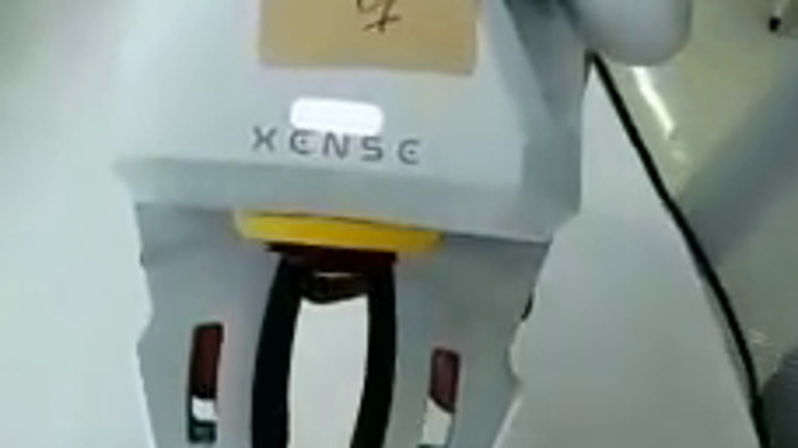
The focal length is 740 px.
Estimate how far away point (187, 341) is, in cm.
15.4
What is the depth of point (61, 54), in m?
0.541
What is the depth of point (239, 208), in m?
0.094
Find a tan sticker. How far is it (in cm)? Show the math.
Position in the image: (334, 5)
Opposite edges: (260, 5), (473, 17)
Size in pixels = √((473 - 260)² + (17 - 5)²) = 213 px
Actual size ≈ 2.5 cm
Distance = focal length × actual size / size in pixels = 740 × 2.5 / 213 = 8.7 cm
